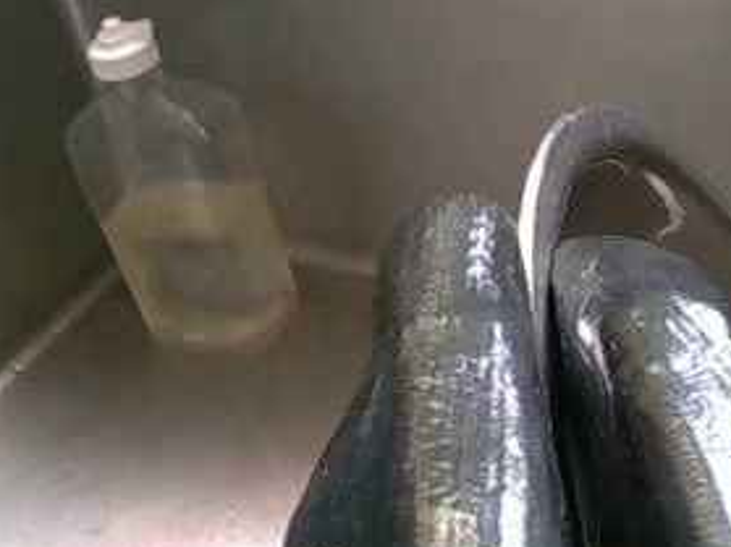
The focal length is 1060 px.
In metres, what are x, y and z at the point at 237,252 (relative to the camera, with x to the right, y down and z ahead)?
(-0.061, -0.010, 0.512)

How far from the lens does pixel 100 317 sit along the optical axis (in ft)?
1.933

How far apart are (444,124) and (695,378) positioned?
428mm

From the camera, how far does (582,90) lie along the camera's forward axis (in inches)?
17.24

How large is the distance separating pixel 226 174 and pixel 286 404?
0.114 metres

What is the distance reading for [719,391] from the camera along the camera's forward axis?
2.52 inches

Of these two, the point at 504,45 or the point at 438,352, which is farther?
the point at 504,45

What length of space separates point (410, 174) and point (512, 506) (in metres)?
0.463

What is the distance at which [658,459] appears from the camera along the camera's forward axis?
0.203 ft

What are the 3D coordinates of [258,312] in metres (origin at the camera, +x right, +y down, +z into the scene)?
(-0.053, 0.020, 0.533)

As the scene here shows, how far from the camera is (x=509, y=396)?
6.4 centimetres

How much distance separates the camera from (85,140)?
1.606ft

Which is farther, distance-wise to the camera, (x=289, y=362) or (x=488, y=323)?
(x=289, y=362)

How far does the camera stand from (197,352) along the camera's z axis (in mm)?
554

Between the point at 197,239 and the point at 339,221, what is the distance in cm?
8.4

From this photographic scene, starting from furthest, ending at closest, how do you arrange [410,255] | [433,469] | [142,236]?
1. [142,236]
2. [410,255]
3. [433,469]

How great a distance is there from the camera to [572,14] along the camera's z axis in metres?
0.420

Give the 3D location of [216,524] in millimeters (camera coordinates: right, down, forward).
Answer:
(-64, 109, 461)

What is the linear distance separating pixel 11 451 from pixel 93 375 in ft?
0.185

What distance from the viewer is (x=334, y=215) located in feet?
1.835

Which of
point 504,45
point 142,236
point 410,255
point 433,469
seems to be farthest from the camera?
point 142,236

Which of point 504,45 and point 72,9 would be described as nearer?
point 504,45

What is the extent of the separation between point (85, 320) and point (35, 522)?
5.36 inches
